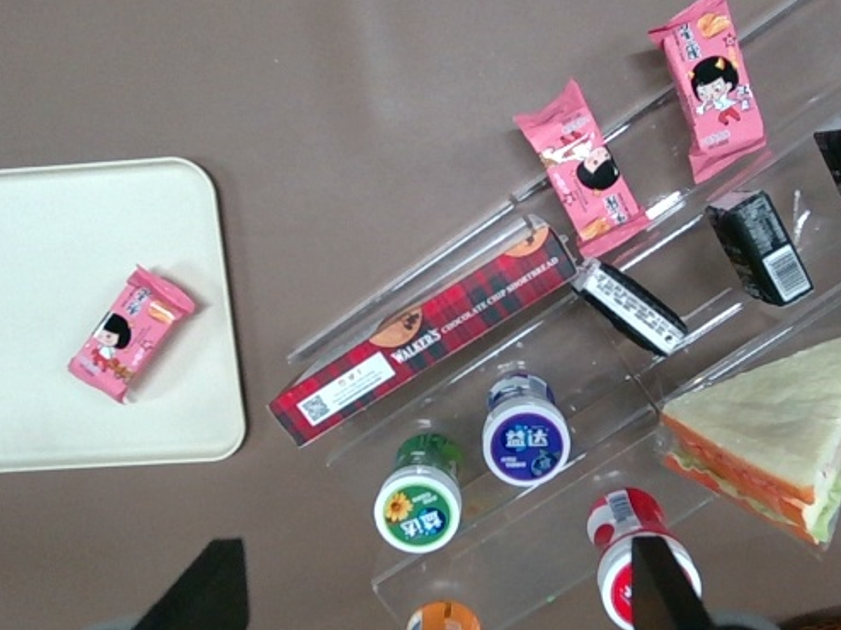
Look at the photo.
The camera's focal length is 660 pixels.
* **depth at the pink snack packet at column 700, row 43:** 464 mm
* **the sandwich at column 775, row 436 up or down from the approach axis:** down
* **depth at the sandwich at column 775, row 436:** 351 mm
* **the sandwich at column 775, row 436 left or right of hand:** right
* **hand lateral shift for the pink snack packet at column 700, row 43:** right: 161 mm
